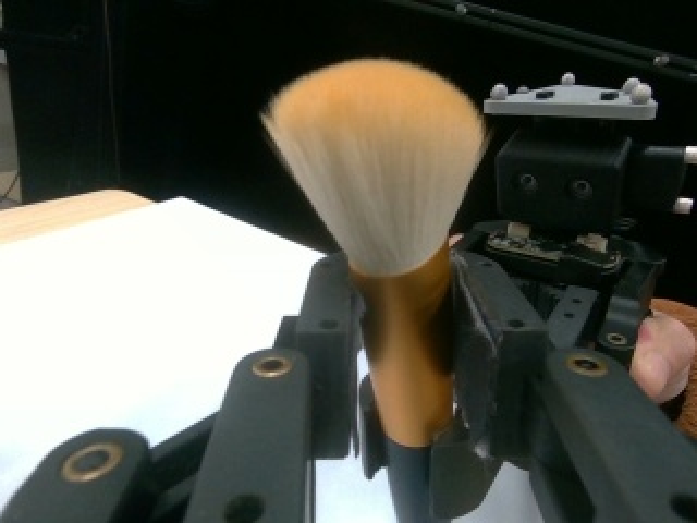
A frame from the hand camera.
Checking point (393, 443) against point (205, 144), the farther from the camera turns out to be point (205, 144).
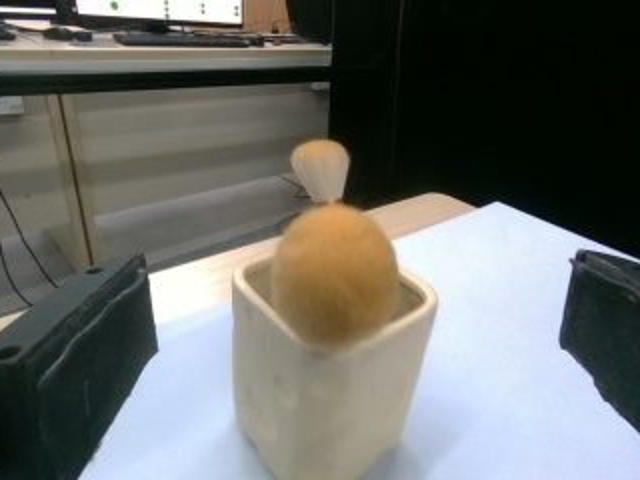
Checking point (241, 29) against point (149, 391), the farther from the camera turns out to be point (241, 29).
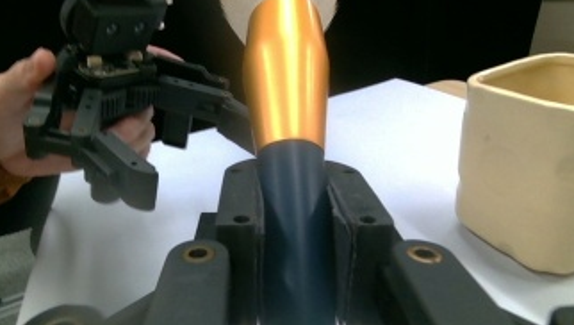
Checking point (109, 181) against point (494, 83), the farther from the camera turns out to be point (494, 83).
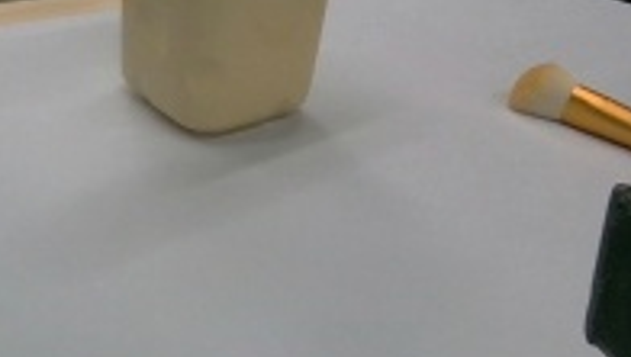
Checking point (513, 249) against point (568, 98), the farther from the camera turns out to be point (568, 98).
